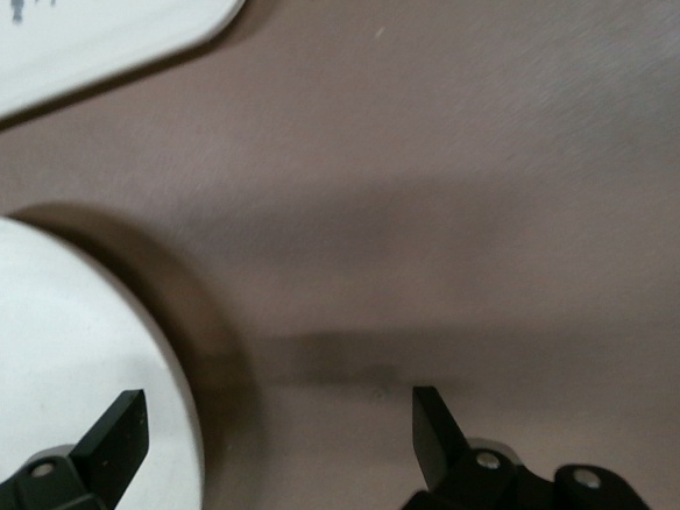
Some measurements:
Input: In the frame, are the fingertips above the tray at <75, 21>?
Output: No.
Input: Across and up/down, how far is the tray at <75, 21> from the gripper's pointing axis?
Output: Shift 8 centimetres to the left and 14 centimetres up.
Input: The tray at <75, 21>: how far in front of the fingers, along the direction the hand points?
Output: 3 centimetres ahead.
